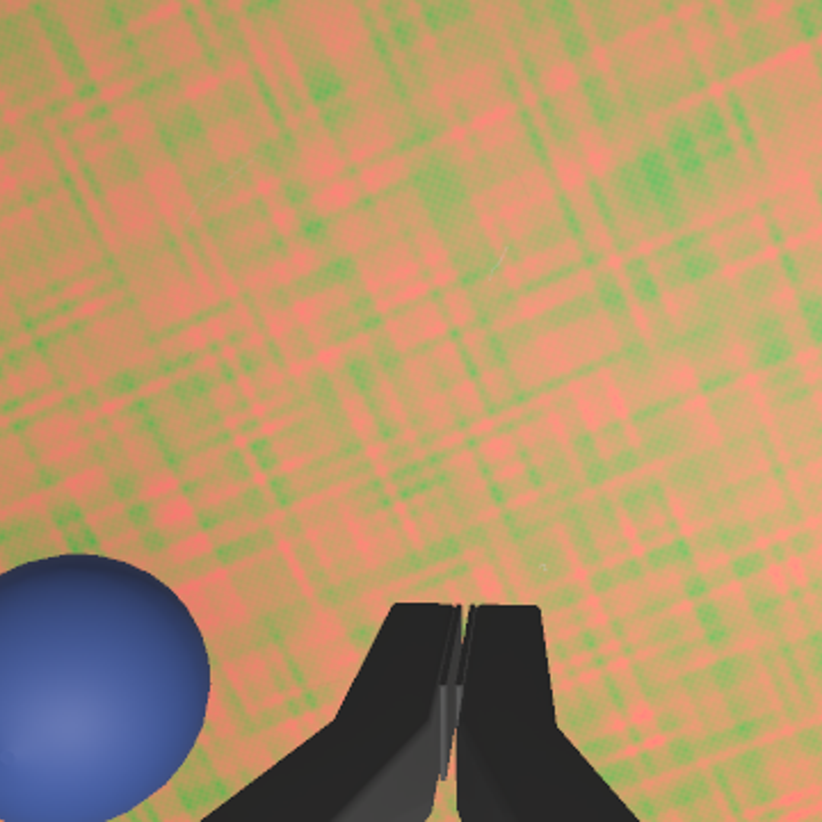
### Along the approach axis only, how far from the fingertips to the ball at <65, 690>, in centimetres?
10.6 centimetres

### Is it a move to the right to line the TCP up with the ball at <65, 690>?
no

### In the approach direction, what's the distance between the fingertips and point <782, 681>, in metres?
0.162 metres

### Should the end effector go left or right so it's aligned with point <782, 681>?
right

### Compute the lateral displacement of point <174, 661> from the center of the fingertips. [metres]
left: 0.080 metres

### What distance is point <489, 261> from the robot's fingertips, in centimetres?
16.8 centimetres

